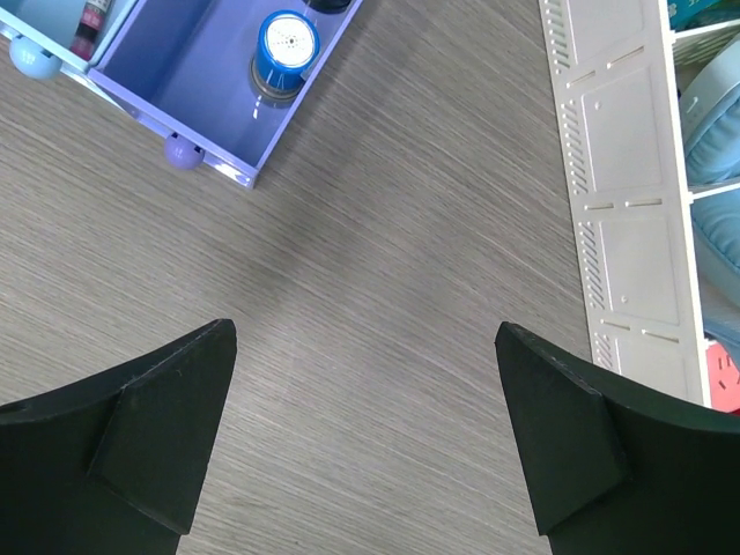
Input: State the distance between the gripper fingertips and the purple tray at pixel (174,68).
1. 19.7 cm
2. 54.2 cm
3. 27.6 cm
4. 38.7 cm
Output: 1
